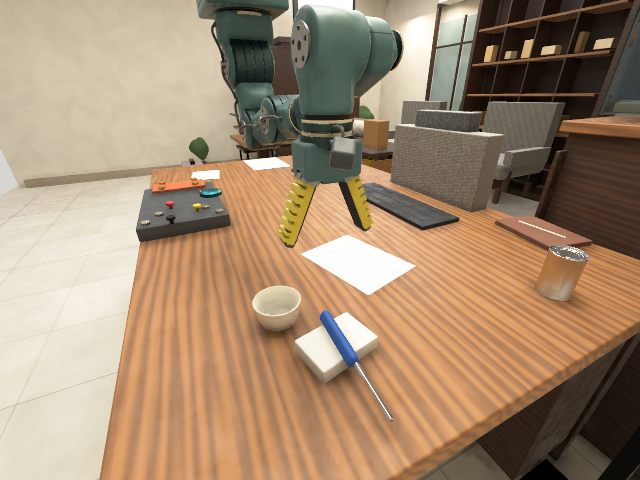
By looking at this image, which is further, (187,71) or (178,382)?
(187,71)

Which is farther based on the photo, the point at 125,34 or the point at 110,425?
the point at 125,34

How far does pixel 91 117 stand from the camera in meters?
4.439

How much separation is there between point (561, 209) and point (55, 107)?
19.549 feet

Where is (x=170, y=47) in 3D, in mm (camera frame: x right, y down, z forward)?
(-2314, -2980, 4509)

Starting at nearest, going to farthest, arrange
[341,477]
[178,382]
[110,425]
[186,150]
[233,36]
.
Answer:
1. [341,477]
2. [110,425]
3. [178,382]
4. [233,36]
5. [186,150]

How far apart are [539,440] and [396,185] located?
112.3 centimetres

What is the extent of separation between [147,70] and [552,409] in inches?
229.80

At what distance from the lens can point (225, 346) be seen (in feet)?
1.852

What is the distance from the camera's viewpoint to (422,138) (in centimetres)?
131.3

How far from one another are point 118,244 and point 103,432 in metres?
1.940

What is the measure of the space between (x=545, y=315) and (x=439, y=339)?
0.260 meters

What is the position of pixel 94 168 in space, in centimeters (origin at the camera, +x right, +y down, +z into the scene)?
(-364.3, -115.5, 470.6)

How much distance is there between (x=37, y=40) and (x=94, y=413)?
514.3cm

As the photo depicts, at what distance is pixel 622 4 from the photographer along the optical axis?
2.619 metres

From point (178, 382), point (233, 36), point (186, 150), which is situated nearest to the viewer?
point (178, 382)

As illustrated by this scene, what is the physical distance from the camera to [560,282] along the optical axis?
0.651 metres

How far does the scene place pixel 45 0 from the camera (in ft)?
12.408

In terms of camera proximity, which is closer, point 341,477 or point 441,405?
point 341,477

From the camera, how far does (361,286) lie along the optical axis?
72.7 cm

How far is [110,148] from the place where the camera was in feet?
15.391

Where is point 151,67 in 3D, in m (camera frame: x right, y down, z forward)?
(-2.607, -2.669, 4.507)

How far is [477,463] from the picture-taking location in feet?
3.488
